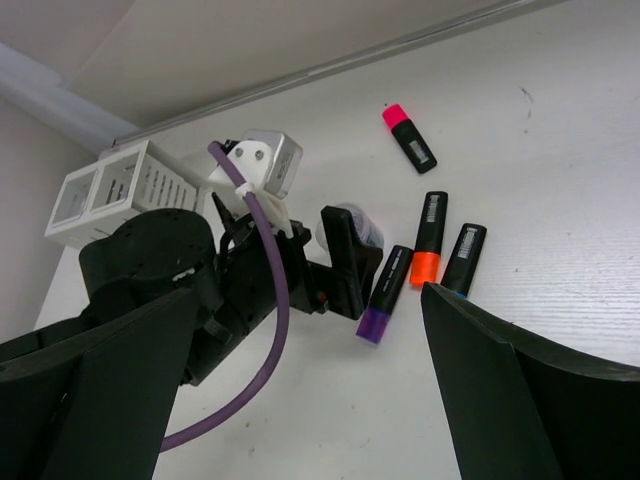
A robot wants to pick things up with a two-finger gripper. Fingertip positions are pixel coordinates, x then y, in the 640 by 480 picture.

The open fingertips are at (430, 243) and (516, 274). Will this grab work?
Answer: No

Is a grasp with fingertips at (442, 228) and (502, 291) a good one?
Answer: No

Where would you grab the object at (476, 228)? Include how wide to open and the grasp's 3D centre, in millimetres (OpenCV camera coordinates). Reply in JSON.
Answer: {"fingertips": [[464, 301], [476, 217]], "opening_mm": 88, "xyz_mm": [145, 15, 385]}

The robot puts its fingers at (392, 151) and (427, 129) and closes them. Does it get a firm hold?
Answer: Yes

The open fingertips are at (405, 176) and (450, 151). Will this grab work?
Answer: No

